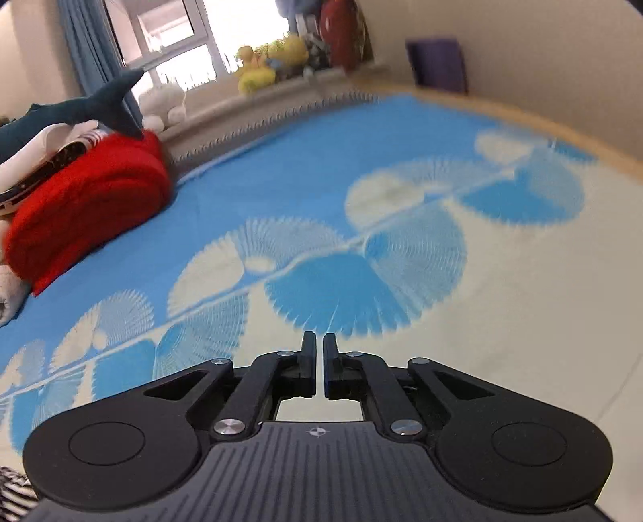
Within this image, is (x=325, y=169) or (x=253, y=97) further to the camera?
(x=253, y=97)

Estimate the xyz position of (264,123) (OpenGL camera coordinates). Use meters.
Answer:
(-0.222, 0.594, -1.082)

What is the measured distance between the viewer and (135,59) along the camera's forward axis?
129.7 cm

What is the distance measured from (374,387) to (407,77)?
1.339 metres

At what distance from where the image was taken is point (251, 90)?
1.038 m

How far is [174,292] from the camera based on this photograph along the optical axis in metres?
0.426

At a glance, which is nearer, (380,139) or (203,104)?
(380,139)

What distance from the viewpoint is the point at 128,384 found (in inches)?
12.23

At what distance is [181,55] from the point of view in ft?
4.676

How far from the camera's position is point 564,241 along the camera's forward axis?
288mm

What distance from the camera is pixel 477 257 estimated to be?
0.316 metres

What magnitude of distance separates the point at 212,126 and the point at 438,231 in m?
1.038

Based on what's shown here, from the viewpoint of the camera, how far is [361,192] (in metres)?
0.486

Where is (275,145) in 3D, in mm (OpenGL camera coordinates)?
(-128, 366, -812)

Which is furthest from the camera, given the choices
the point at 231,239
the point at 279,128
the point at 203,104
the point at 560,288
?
the point at 203,104

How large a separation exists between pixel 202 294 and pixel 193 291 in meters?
0.023

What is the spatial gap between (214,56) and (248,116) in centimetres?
99.0

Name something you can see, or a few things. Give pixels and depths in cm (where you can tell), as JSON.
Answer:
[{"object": "folded red blanket", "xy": [89, 205], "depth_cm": 58.9}, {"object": "plush shark", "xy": [68, 115]}]
